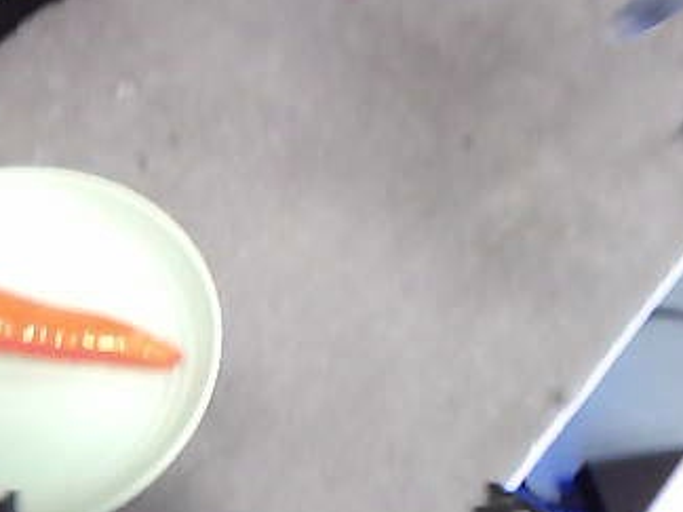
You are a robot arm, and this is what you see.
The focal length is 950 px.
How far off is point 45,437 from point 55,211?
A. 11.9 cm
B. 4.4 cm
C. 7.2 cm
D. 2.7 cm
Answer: A.
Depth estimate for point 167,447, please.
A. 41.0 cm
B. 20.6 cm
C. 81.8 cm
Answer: A.
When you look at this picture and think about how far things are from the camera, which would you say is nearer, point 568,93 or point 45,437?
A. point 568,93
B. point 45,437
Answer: B.
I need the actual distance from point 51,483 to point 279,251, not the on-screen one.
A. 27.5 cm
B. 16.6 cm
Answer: B.
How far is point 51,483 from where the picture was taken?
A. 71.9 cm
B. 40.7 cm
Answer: B.
